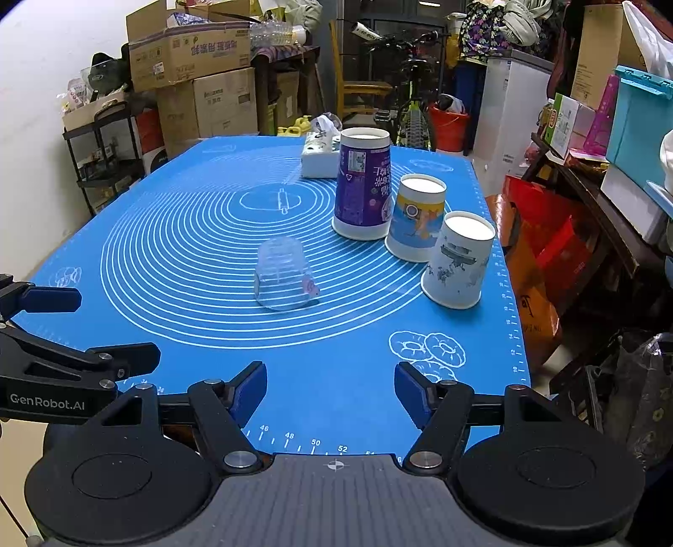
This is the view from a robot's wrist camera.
Operator: Work out how far the point at (481, 59) is from the camera's viewpoint. In centimeters, please.
Robot: 139 cm.
Operator: Distance of the point at (579, 177) from the lens? In centimeters, please.
Robot: 64 cm.
Operator: Tell me how far into the scene the point at (241, 62) sits, measured from the camera. In centimeters, please.
Robot: 104 cm.
Operator: From the camera's point of view, which is nearer: the point at (572, 117) or the point at (217, 239)?
Robot: The point at (217, 239).
Operator: the camera and the point at (187, 235) less than 87 cm apart? (yes/no)
Robot: Yes.
Operator: Tell me the distance from the viewpoint to the point at (524, 168). In centimeters, please.
Robot: 114 cm.
Operator: Measure the straight-line distance from the point at (187, 235) to the point at (572, 117). In centimeters, please.
Robot: 109 cm.
